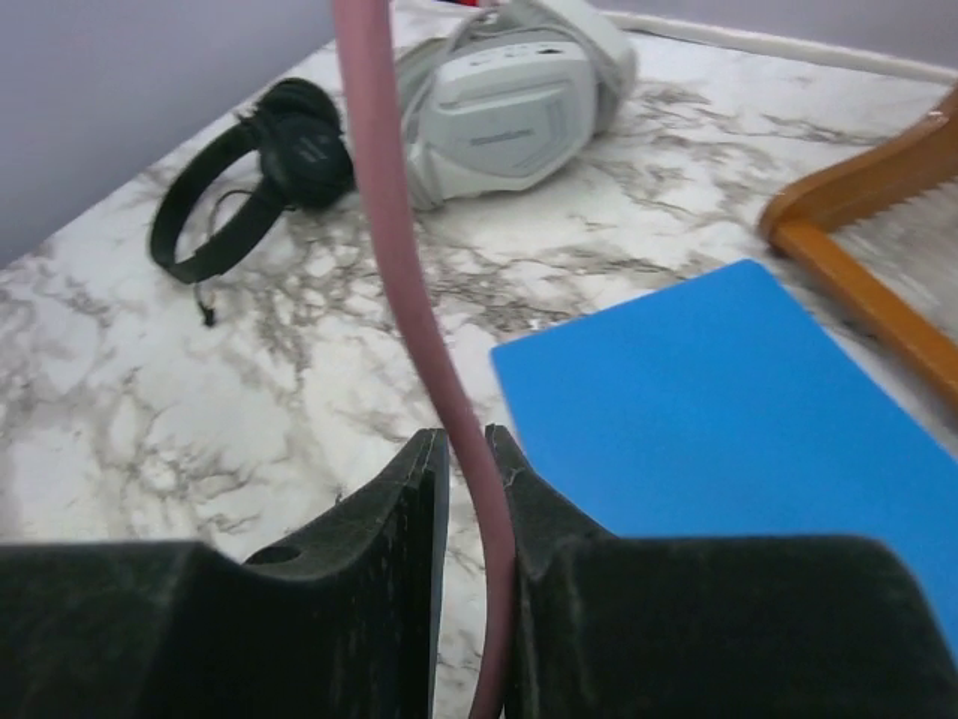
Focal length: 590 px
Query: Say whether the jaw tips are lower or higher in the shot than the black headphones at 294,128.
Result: lower
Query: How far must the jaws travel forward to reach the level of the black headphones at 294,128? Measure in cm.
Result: approx. 33.6 cm
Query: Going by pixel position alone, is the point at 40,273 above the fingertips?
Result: yes
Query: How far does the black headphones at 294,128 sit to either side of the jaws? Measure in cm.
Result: left 13.4 cm
